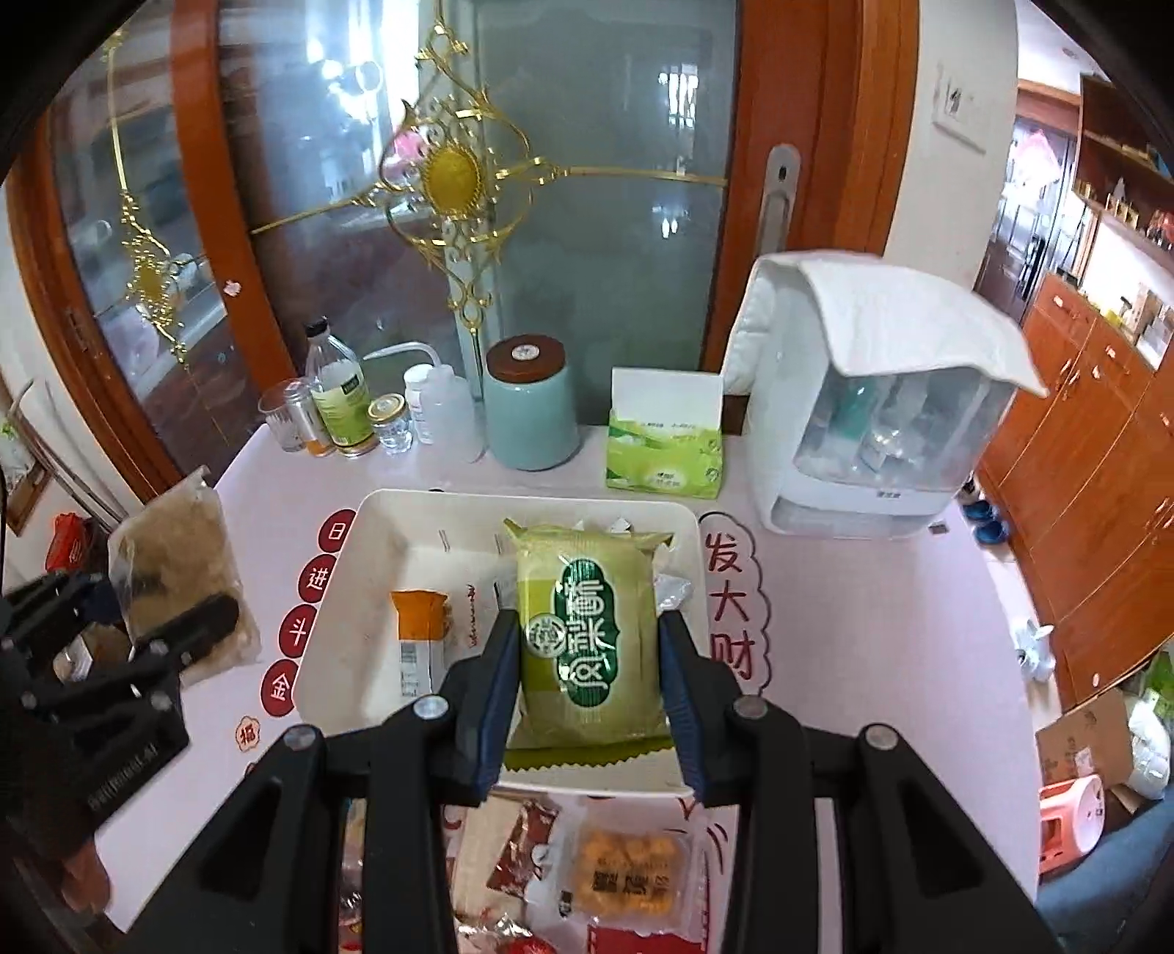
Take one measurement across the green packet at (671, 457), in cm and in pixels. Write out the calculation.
Actual size ≈ 12.5 cm
Edges: (607, 450), (722, 464)
Size in the image = √((722 − 607)² + (464 − 450)²) = 116 px
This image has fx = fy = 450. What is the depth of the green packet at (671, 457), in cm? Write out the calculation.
Distance from the camera = focal length × actual size / size in the image = 450 × 12.5 / 116 = 48.5 cm
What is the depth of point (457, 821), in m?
0.287
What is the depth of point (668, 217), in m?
0.407
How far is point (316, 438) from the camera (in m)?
0.537
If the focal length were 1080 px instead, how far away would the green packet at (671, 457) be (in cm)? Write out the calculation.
Distance from the camera = focal length × actual size / size in the image = 1080 × 12.5 / 116 = 116.4 cm
